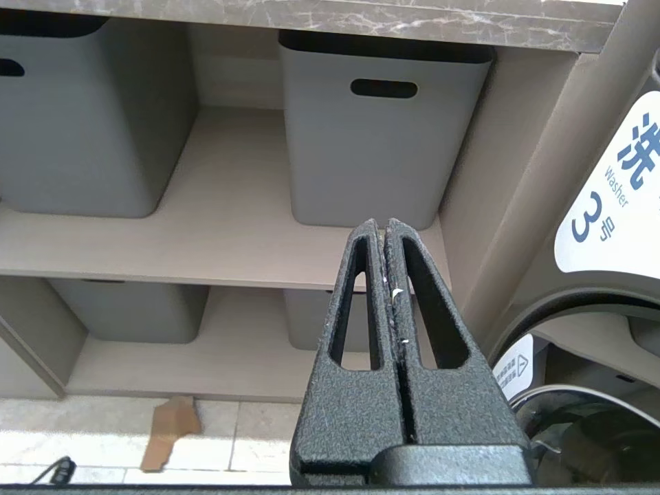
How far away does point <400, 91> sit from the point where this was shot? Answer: Point <400, 91> appears at a camera distance of 22 in.
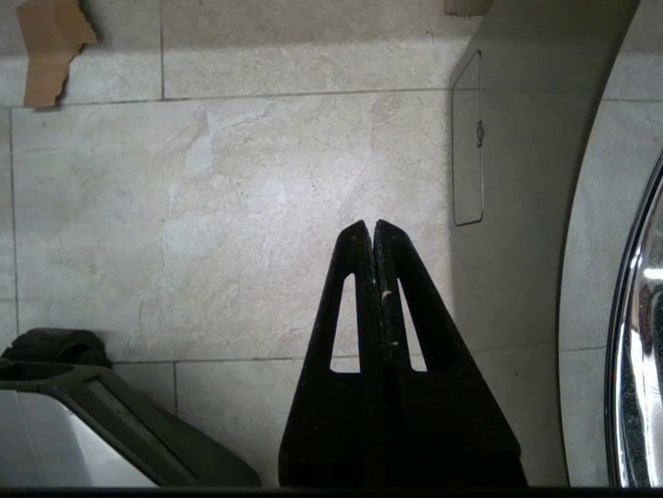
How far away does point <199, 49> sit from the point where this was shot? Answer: Point <199, 49> appears at a camera distance of 22 in.
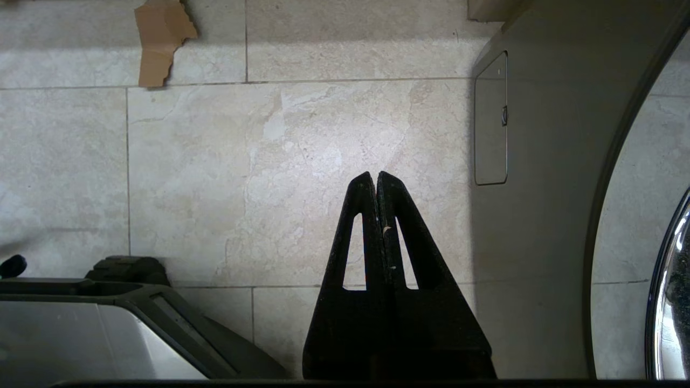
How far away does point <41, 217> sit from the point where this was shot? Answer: Point <41, 217> appears at a camera distance of 23 in.
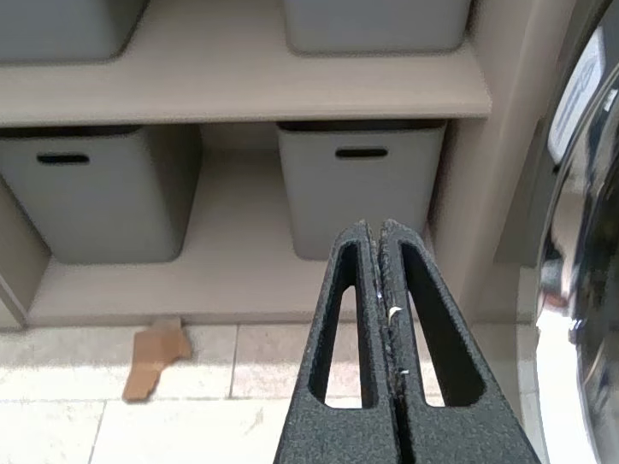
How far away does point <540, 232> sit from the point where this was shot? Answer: Point <540, 232> appears at a camera distance of 19 in.
